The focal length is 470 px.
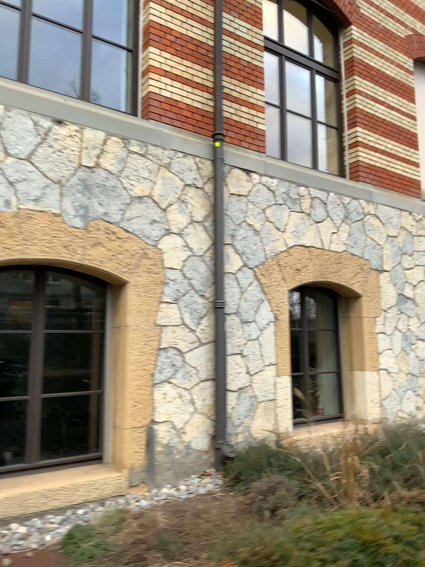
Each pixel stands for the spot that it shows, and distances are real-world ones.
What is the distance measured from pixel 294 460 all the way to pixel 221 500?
2.19 feet

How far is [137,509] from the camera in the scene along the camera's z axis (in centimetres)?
363

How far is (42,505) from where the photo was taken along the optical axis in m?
3.59

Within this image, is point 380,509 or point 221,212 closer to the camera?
point 380,509

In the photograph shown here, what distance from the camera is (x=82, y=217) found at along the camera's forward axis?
405 centimetres

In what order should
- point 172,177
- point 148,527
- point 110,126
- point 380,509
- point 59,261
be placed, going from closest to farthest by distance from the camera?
point 380,509 < point 148,527 < point 59,261 < point 110,126 < point 172,177

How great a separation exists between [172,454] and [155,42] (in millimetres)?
4058

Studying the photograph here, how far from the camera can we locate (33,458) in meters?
3.94

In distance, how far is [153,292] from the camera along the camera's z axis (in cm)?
436

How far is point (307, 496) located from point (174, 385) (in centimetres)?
149

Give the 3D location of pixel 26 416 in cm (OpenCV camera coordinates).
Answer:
(-156, 117, 397)

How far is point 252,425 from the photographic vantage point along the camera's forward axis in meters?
4.91

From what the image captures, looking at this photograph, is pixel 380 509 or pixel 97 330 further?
pixel 97 330

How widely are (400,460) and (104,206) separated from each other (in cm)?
323

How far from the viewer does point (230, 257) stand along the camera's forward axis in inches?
193

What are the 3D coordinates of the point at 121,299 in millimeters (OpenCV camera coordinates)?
(-816, 196, 4273)

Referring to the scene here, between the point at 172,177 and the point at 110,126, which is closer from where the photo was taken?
the point at 110,126

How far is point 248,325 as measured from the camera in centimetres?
500

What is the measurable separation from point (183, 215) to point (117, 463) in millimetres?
2377

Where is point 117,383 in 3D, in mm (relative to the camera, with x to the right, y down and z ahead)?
(-847, 950, 4230)

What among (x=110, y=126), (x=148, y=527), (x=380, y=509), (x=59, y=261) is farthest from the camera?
(x=110, y=126)

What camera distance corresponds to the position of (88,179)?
13.5ft

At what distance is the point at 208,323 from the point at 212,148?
1.81 m
